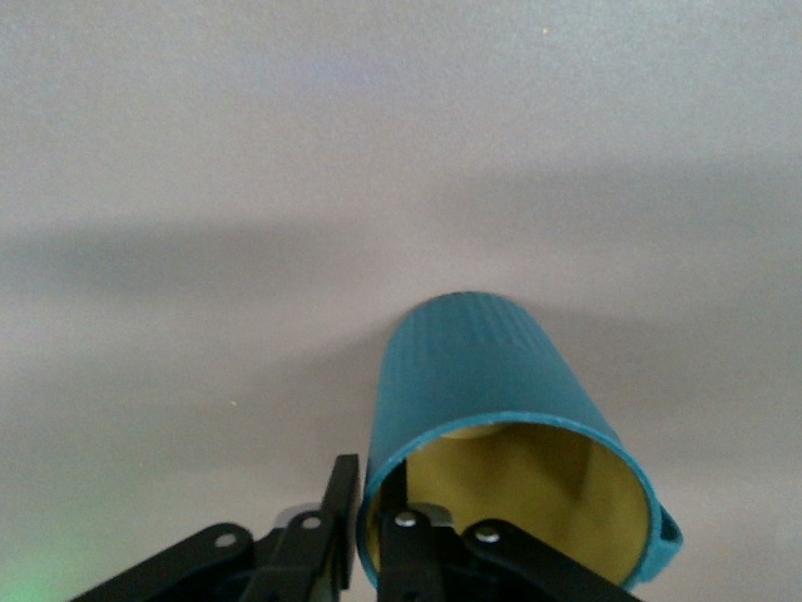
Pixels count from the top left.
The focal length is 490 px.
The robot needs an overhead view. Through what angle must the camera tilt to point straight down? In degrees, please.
22 deg
